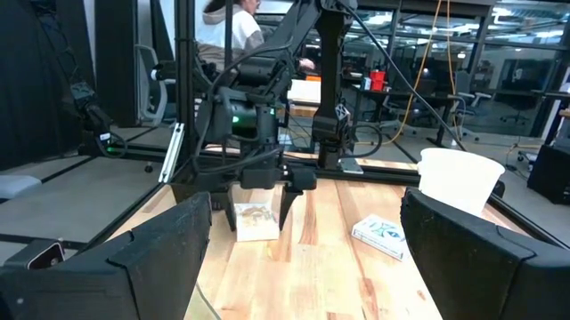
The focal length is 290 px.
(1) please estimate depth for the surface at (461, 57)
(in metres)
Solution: 4.16 m
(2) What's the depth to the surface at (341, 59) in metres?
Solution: 0.61 m
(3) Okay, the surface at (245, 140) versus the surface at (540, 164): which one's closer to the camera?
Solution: the surface at (245, 140)
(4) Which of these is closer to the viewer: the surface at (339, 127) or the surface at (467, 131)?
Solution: the surface at (339, 127)
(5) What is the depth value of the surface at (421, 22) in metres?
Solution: 4.02 m
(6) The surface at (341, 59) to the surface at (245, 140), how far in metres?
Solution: 0.32 m
